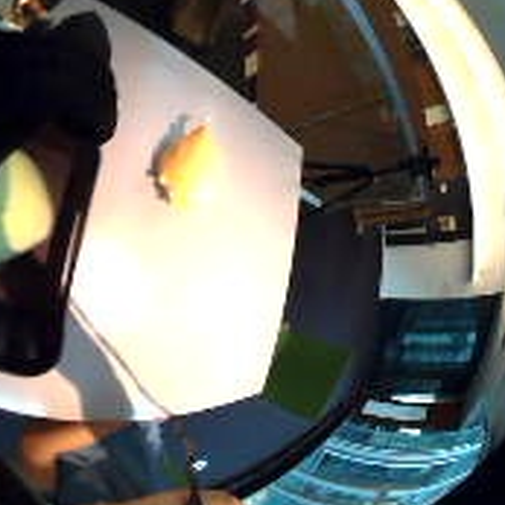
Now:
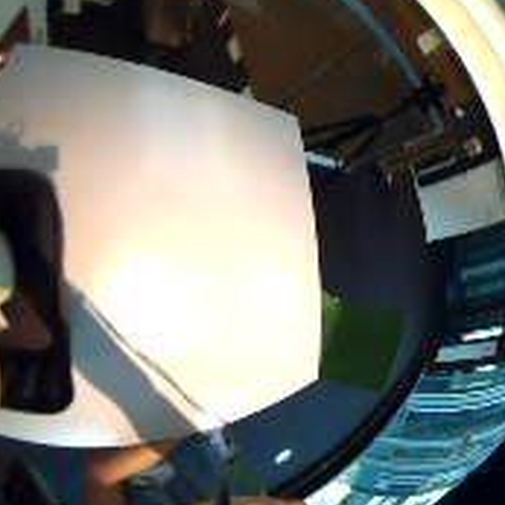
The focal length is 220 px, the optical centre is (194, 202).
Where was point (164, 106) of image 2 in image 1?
[189, 99]
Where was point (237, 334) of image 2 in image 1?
[201, 333]
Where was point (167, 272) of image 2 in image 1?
[153, 258]
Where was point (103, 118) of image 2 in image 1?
[130, 90]
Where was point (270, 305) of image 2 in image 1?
[235, 312]
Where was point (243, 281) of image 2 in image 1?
[218, 284]
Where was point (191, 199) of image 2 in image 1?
[191, 194]
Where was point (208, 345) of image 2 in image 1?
[173, 338]
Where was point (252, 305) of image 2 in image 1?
[220, 308]
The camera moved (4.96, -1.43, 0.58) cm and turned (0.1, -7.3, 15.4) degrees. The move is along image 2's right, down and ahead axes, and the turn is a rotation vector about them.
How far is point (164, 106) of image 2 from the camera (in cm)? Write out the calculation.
In image 1: (189, 99)
Lens distortion: too large to triangulate
Estimated depth ~ 44.8 cm
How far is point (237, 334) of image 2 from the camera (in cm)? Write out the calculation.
In image 1: (201, 333)
Lens distortion: too large to triangulate
Estimated depth ~ 38.7 cm
